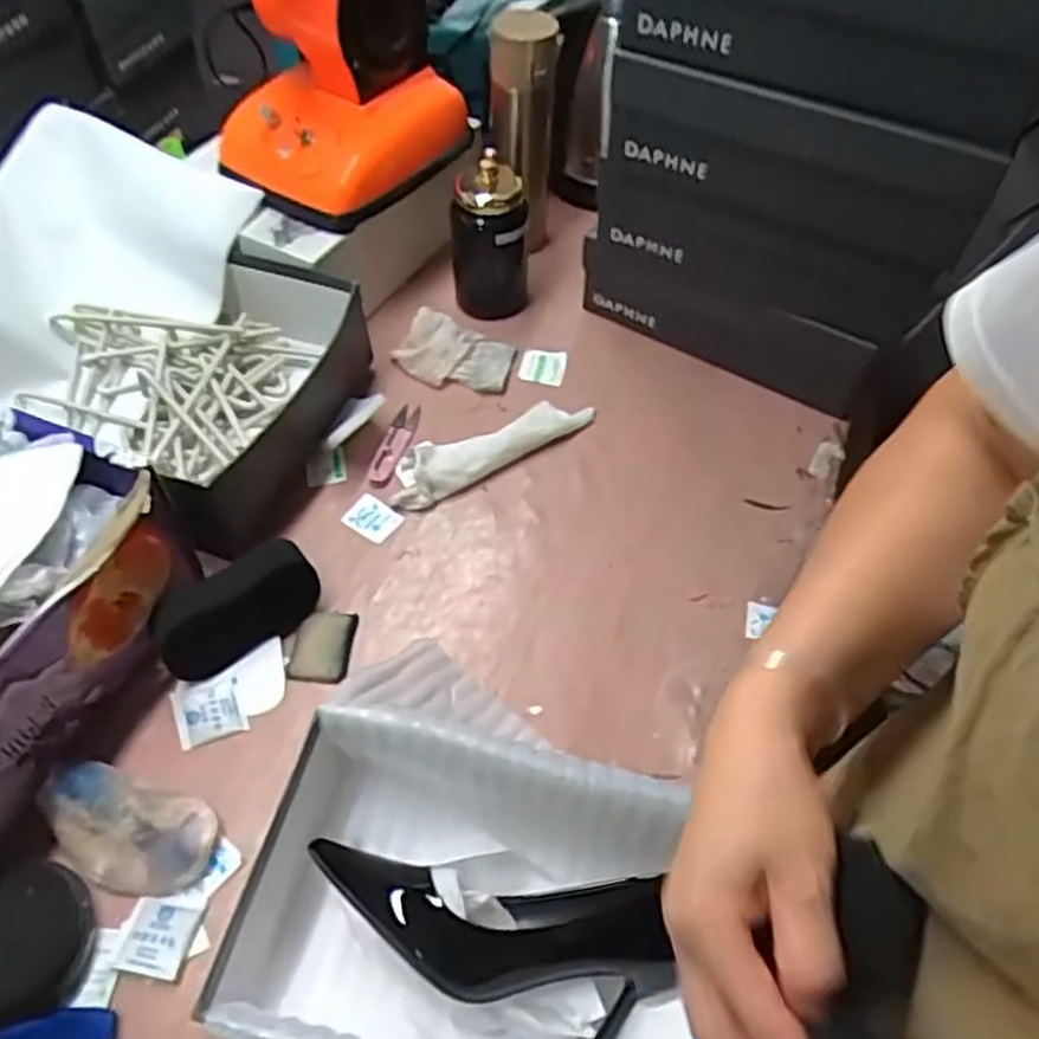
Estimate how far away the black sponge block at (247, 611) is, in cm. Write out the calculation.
Edge pixels: (159, 654), (313, 567)
Physical span ≈ 13.8 cm
Apparent span = √((313 - 159)² + (654 - 567)²) = 177 px
Focal length ≈ 840 px
Distance = focal length · physical span / apparent span = 840 · 13.8 / 177 = 65.5 cm
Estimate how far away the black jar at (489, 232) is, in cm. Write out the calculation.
Edge pixels: (489, 145), (489, 320)
Physical span ≈ 17.6 cm
Apparent span = 320 - 145 = 175 px
Distance = focal length · physical span / apparent span = 840 · 17.6 / 175 = 84.5 cm
